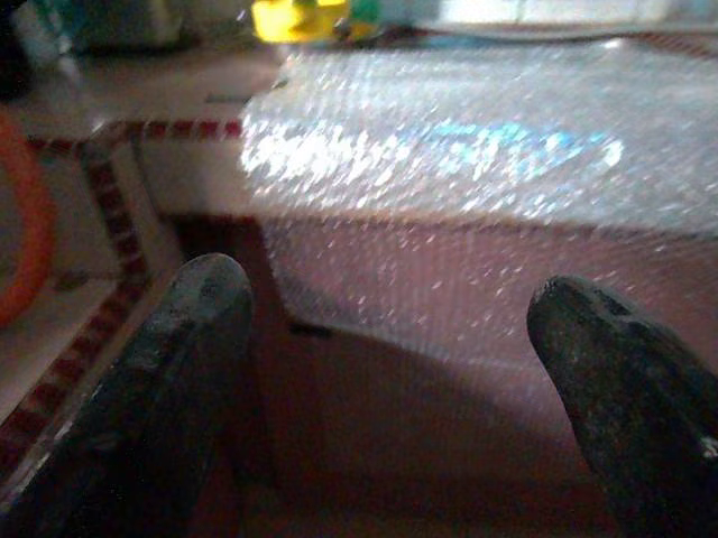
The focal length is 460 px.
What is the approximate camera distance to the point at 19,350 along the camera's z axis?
293 millimetres

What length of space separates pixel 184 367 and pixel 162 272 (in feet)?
1.069

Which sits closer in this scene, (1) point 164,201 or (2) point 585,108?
(2) point 585,108

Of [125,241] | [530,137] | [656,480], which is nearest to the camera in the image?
[656,480]

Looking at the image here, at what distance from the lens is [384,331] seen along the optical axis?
39.2cm

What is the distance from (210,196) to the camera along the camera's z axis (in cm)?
35.7

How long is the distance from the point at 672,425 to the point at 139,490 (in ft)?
0.230

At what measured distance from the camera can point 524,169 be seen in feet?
0.970

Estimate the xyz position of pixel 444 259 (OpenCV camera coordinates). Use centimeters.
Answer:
(6.2, -0.5, 34.7)

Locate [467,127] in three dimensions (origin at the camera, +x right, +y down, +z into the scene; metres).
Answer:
(0.068, -0.091, 0.296)

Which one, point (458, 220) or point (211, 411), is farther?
point (458, 220)

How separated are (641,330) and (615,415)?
0.014 metres

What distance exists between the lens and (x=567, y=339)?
0.087m

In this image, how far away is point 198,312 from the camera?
0.244 ft

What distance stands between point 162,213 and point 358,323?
0.617 feet

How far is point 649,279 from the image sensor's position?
1.090ft

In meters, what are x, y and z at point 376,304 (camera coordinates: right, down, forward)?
(0.011, 0.032, 0.376)

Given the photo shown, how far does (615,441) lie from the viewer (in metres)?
0.072

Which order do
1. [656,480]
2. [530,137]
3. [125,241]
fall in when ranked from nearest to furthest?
[656,480] < [530,137] < [125,241]

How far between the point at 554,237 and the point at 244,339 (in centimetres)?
28.3

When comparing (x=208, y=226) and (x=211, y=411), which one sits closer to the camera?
(x=211, y=411)

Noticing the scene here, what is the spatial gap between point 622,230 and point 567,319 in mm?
259

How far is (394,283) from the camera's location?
1.188 ft
